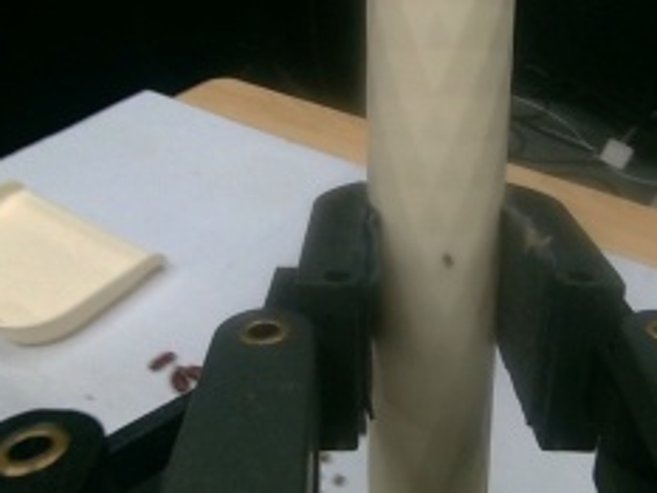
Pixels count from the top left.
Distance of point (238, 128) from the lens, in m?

~0.576 metres.

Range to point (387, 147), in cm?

~9.1 centimetres.

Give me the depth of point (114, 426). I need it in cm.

~33.3 centimetres.

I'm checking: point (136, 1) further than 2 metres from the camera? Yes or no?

No.

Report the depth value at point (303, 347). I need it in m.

~0.070 metres.

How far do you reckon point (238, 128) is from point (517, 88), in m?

~1.681 metres.

